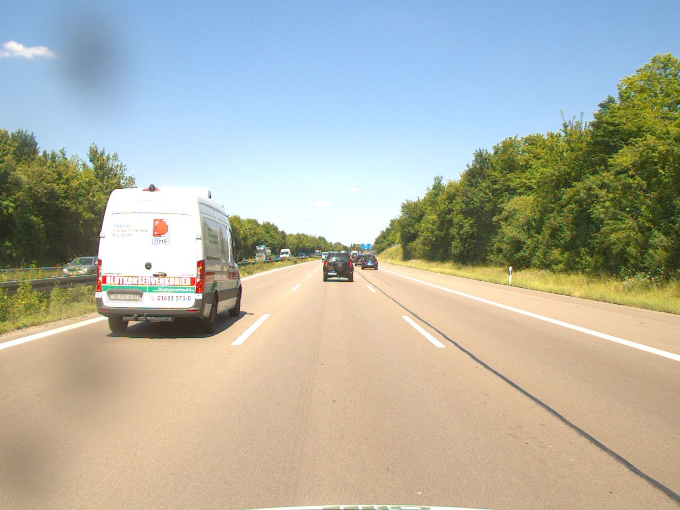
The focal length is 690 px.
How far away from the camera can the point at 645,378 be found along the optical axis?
8825 millimetres

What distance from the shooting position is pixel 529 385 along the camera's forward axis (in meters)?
8.29

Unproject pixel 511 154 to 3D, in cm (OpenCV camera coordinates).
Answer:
(1453, -816, 5825)

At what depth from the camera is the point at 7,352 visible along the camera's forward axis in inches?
411

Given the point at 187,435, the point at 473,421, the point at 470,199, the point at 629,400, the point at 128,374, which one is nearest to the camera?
the point at 187,435

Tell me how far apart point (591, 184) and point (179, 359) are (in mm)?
30579

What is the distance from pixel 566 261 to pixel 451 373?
3348cm

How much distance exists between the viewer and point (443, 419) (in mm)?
6461

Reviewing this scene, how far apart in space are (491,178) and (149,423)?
194ft

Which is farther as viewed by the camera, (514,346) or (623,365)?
(514,346)

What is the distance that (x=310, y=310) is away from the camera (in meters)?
18.8

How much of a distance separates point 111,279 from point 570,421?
7214 mm

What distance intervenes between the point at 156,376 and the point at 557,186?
3956 centimetres

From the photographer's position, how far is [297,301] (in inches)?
891

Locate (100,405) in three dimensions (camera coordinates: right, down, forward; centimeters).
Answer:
(-242, 145, 693)

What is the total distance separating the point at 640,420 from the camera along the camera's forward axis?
653 cm

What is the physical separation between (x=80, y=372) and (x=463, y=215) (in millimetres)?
64759

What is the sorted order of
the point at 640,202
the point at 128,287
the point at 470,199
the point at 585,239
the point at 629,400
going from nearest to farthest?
the point at 629,400
the point at 128,287
the point at 640,202
the point at 585,239
the point at 470,199

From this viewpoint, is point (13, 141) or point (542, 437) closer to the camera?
point (542, 437)

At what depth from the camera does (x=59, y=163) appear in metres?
73.2

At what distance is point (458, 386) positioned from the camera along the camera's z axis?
8.18 m

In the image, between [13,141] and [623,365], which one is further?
[13,141]

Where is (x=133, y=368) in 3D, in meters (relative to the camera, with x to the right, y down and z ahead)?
(-2.75, 1.43, 9.14)
